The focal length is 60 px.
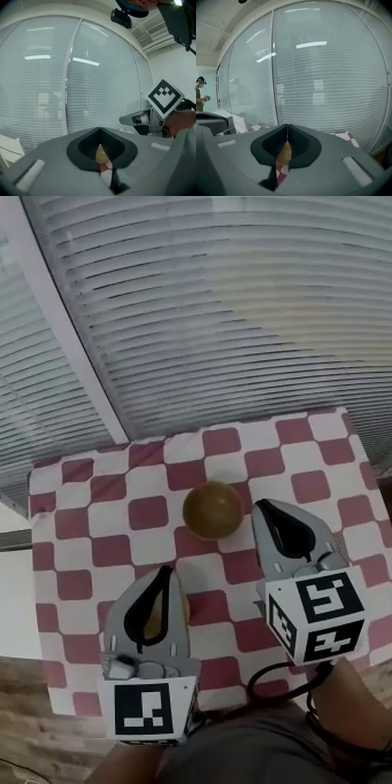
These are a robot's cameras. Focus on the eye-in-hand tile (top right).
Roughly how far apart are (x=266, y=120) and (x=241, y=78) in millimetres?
567

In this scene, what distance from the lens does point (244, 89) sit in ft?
1.678

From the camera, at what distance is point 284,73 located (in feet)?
1.258

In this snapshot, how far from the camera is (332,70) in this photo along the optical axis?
0.304 meters

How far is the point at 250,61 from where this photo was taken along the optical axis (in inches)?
17.54

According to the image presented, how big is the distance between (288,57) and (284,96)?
0.927 ft

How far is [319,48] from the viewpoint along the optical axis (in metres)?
0.297

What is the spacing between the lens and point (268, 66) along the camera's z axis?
404 mm

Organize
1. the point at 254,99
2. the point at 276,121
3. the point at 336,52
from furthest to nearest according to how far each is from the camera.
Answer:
the point at 254,99, the point at 276,121, the point at 336,52

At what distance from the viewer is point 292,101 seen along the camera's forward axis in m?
0.399

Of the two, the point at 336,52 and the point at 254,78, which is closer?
the point at 336,52

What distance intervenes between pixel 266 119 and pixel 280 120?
0.143 metres

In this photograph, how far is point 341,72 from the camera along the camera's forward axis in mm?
289

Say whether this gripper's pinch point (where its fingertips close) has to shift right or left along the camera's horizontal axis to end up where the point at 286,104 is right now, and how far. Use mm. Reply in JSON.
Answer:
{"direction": "left", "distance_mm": 39}

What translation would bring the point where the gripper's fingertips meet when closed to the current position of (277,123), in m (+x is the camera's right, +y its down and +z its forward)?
(-0.121, 0.158, 0.327)

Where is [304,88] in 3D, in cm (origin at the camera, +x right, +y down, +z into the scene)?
(7.0, -6.0, 36.5)

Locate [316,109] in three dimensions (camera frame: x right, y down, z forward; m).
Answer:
(0.144, 0.076, 0.366)

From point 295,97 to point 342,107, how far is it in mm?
317

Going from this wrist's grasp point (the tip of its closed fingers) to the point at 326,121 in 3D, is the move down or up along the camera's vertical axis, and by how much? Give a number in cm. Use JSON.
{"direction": "down", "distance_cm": 11.2}

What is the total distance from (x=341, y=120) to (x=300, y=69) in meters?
0.445

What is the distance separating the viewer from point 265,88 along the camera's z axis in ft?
1.437

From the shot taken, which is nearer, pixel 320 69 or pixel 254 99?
pixel 320 69

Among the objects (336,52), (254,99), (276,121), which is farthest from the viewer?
(254,99)

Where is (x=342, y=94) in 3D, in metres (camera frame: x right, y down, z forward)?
(0.301, -0.019, 0.309)

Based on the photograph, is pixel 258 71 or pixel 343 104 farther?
pixel 258 71

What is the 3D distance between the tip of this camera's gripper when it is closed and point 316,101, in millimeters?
298

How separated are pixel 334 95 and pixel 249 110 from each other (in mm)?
780
